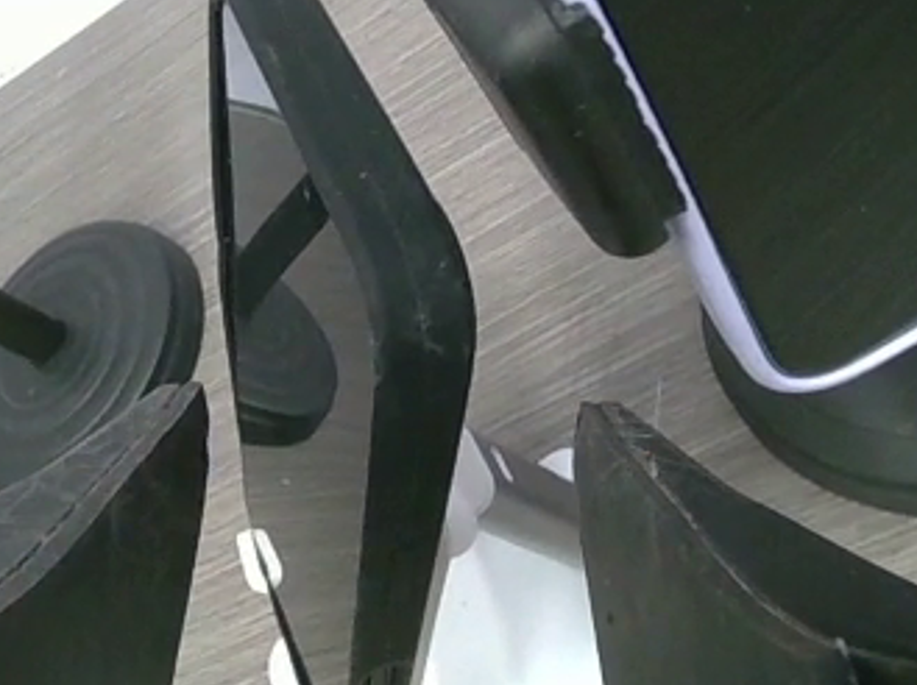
For the fingers to line up with the black phone at 349,302, the hand should shift 0.004 meters to the left.
